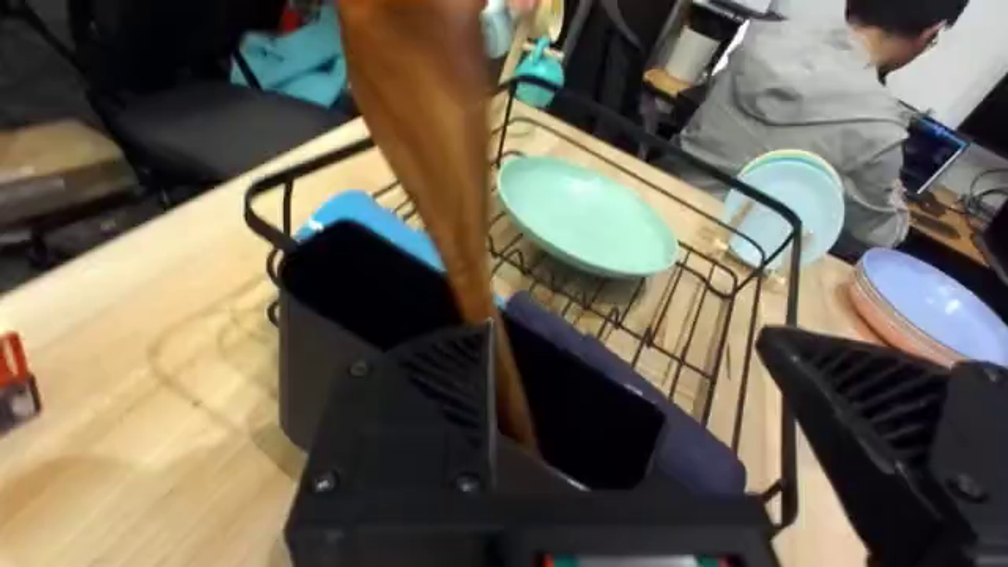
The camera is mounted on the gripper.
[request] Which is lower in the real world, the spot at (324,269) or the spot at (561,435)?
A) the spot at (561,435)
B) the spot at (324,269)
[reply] A
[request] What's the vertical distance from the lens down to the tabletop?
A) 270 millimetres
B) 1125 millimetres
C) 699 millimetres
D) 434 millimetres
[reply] A
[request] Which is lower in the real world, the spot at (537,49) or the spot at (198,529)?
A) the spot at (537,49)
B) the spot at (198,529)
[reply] B
